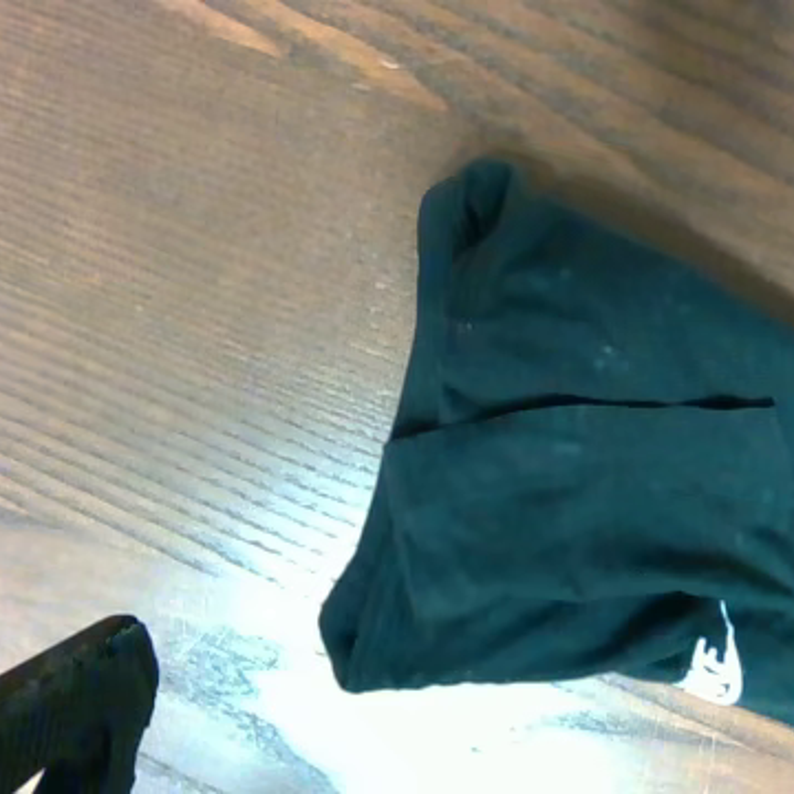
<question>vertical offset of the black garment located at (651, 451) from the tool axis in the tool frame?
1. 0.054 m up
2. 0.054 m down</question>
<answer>2</answer>
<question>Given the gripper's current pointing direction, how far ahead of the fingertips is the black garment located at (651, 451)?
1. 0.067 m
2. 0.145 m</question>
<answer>2</answer>
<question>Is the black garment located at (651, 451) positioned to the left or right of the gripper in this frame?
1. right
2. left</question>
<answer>1</answer>
